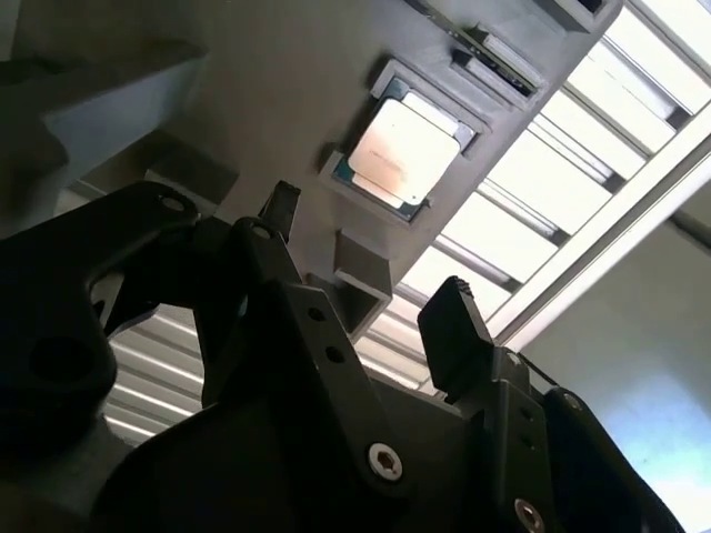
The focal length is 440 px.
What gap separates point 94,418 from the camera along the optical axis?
0.060 meters

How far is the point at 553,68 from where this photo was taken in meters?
0.197

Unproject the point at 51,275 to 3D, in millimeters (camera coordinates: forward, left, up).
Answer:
(68, 47, -2)

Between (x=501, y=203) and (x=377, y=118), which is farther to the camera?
(x=501, y=203)

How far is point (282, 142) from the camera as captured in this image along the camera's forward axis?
21.6cm

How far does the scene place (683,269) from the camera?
123.8 centimetres

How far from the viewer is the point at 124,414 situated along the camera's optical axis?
332 mm

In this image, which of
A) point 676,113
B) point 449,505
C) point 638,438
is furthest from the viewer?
point 638,438

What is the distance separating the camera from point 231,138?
0.705 feet

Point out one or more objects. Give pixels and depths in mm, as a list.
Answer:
- cpu (402,150): 204 mm

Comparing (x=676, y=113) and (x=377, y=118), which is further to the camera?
(x=676, y=113)

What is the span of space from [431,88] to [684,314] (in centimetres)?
151.0

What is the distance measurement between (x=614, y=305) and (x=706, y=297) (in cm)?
26.3

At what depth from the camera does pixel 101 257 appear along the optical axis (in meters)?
0.077

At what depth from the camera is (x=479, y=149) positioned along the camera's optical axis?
21.5 centimetres

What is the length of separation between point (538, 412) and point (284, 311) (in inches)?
2.32

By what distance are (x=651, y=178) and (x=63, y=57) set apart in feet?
0.974

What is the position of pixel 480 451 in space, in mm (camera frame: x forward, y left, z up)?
(81, -23, -35)
